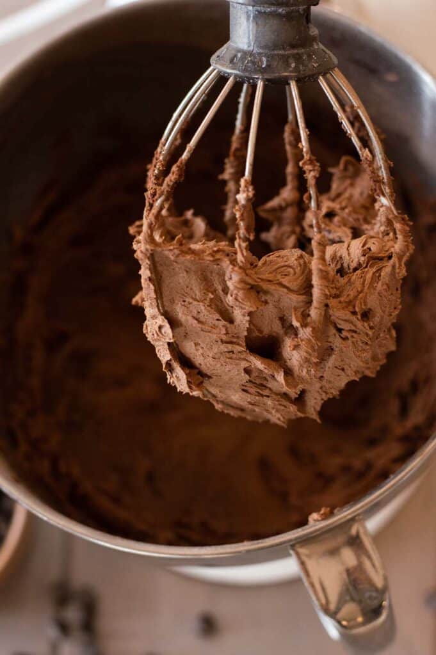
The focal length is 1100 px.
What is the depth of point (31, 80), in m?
0.484
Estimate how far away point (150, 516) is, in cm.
54.3
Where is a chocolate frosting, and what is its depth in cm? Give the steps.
Position in the image: (273, 295)
Endpoints: (145, 331), (410, 245)
Apparent span = sqrt((410 - 145)^2 + (331 - 245)^2) = 279 px
Actual span: about 10.5 cm
Distance from the camera = focal length * actual span / apparent span = 1100 * 10.5 / 279 = 41.4 cm
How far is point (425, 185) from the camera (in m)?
0.488
